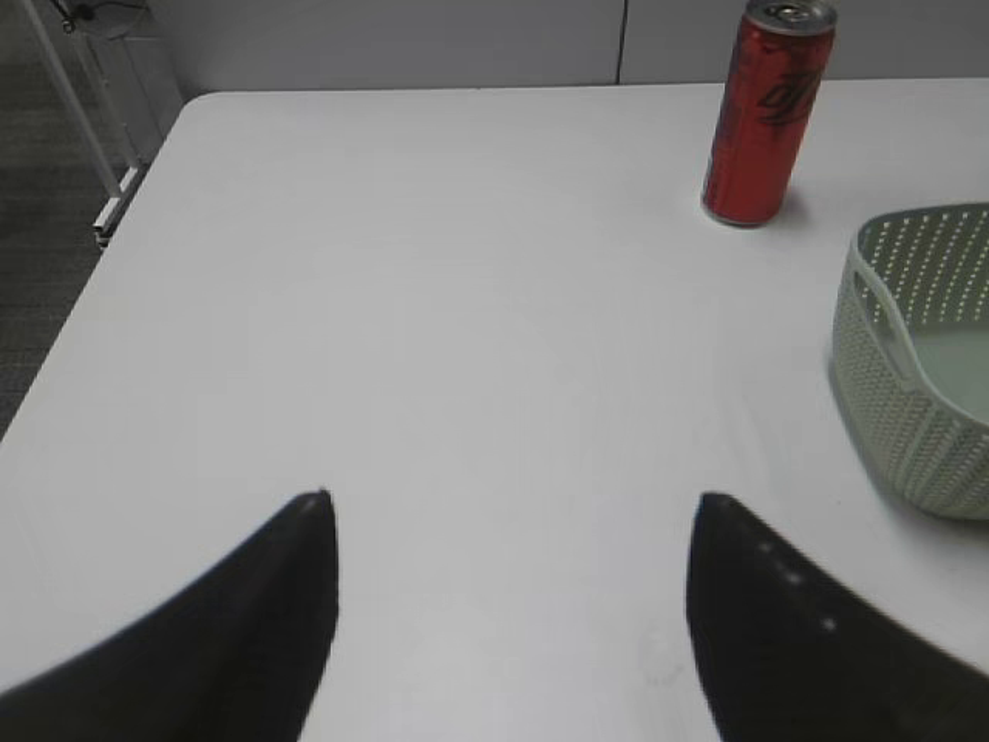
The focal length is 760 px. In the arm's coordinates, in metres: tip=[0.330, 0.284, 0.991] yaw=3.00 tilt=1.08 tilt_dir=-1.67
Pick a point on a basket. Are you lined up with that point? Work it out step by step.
Basket: pixel (929, 418)
Spot straight below the gripper: below the picture
Error right in the picture: about 0.182 m
Error up in the picture: about 0.154 m
Picture right, in the arm's axes = (cos(yaw), sin(yaw)) = (cos(3.00), sin(3.00)) = (-0.990, 0.141)
Picture up, in the arm's axes = (-sin(yaw), cos(yaw)) = (-0.141, -0.990)
Move = error right * picture right + error up * picture up = 0.182 * (-0.990, 0.141) + 0.154 * (-0.141, -0.990) = (-0.202, -0.127) m
New position = tip + move = (0.330, 0.284) + (-0.202, -0.127) = (0.128, 0.157) m
Length of the move = sqrt((-0.202)^2 + (-0.127)^2) = 0.239 m
Lined up (within 0.02 m)? 0.239 >= 0.02, so no
